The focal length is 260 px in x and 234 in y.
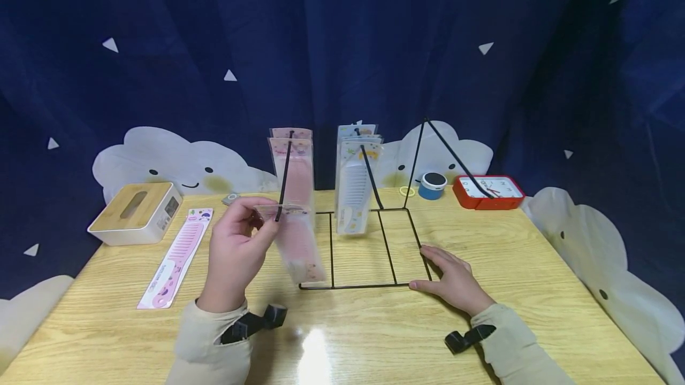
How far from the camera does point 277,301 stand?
47.2 cm

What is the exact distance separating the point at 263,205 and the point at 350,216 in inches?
9.15

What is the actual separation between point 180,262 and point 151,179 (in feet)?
0.87

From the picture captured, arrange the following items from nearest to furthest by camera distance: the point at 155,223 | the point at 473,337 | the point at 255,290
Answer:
the point at 473,337 < the point at 255,290 < the point at 155,223

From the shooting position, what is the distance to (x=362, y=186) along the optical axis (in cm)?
43.8

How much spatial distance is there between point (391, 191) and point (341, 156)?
0.34 metres

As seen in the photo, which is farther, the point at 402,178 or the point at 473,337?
the point at 402,178

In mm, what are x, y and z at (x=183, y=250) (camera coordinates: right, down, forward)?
(-335, 140, 551)

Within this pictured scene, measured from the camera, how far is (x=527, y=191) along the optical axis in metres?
0.62

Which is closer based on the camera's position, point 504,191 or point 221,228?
point 221,228

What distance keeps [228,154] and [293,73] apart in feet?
0.87

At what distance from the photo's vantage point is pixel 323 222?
1.991 ft

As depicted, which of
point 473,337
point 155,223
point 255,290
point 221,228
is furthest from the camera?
point 155,223

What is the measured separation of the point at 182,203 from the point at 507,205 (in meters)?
0.82

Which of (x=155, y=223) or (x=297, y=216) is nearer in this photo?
(x=297, y=216)

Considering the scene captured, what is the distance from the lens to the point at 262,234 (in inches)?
11.50

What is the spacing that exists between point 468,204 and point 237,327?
1.880 feet

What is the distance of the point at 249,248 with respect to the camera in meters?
0.28

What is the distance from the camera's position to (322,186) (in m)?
0.69

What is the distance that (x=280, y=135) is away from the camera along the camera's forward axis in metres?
0.41

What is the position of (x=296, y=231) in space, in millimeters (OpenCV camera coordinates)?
(-58, 58, 347)

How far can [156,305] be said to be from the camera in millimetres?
463

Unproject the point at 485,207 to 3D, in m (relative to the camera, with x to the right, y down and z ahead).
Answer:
(0.356, 0.041, 0.626)
